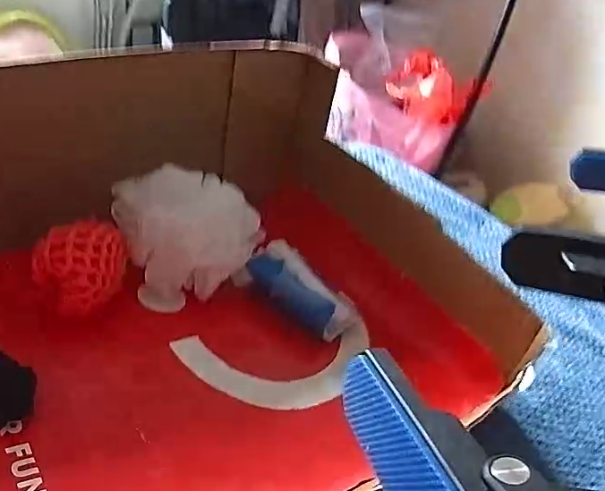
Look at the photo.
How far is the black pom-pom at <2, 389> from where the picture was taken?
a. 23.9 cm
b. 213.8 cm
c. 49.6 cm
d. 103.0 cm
a
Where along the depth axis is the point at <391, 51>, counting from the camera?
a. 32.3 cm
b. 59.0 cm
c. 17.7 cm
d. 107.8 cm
d
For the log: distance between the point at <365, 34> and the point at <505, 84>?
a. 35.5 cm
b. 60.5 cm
a
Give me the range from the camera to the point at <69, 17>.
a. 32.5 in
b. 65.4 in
b
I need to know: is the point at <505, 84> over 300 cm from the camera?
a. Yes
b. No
b
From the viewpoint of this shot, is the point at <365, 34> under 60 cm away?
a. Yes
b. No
b
